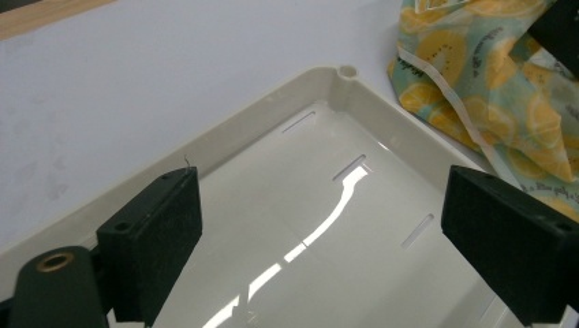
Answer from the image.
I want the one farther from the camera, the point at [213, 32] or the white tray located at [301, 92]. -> The point at [213, 32] sits farther back.
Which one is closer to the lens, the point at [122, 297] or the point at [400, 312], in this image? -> It looks like the point at [122, 297] is nearer.
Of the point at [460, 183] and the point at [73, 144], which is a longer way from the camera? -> The point at [73, 144] sits farther back.
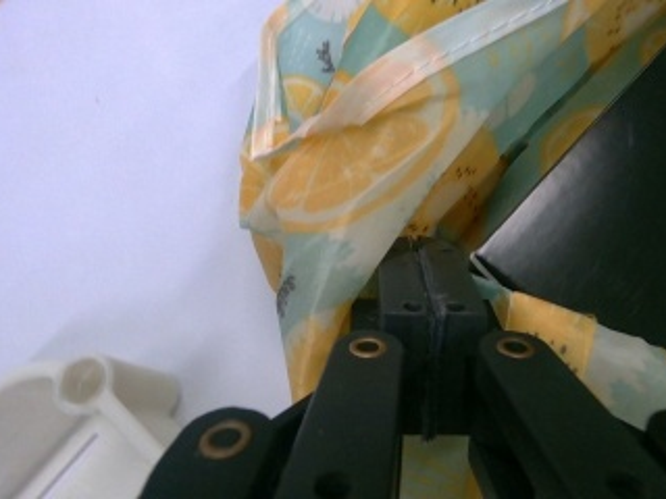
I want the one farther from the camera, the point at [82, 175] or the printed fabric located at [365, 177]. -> The point at [82, 175] sits farther back.
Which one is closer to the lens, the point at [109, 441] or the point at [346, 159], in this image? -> It looks like the point at [346, 159] is nearer.
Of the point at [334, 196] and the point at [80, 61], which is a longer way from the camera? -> The point at [80, 61] sits farther back.
